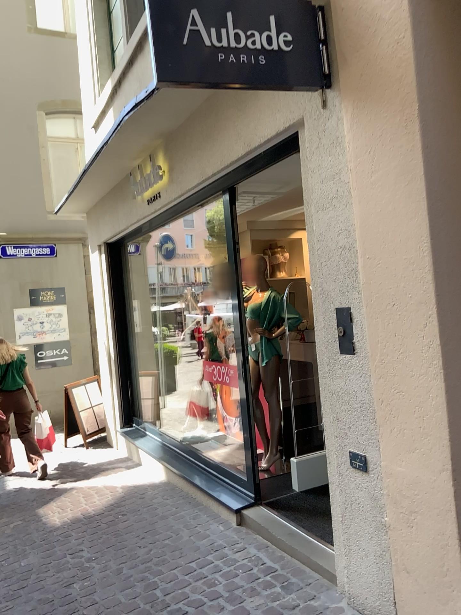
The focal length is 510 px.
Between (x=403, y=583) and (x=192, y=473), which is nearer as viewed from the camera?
(x=403, y=583)

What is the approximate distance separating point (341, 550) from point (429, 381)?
42.4 inches

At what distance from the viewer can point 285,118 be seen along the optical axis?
8.34ft

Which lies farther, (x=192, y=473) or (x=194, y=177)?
(x=192, y=473)

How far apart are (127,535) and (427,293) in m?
2.74

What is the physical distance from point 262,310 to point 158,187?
127cm

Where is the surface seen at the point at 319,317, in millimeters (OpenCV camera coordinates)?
(413, 54, 2408)

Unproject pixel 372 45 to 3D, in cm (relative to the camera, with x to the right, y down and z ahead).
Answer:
(52, -96, 189)

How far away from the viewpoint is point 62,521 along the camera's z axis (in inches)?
154

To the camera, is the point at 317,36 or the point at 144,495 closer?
the point at 317,36

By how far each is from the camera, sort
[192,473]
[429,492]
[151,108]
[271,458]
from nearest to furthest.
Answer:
[429,492] → [151,108] → [271,458] → [192,473]

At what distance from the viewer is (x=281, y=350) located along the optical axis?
13.6ft

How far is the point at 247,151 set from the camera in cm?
291

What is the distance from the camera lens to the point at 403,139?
71.0 inches

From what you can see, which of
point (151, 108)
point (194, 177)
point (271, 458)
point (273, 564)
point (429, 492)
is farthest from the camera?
point (271, 458)

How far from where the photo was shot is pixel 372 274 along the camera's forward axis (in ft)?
6.64

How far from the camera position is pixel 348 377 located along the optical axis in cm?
226

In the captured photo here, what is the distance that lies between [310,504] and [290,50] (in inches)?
106

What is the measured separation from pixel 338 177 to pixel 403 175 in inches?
16.1

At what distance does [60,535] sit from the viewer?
366 centimetres

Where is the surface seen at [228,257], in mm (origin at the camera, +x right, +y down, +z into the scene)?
(-24, -344, 3623)

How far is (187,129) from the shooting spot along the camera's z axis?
11.9 feet

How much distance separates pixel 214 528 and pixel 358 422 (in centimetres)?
168
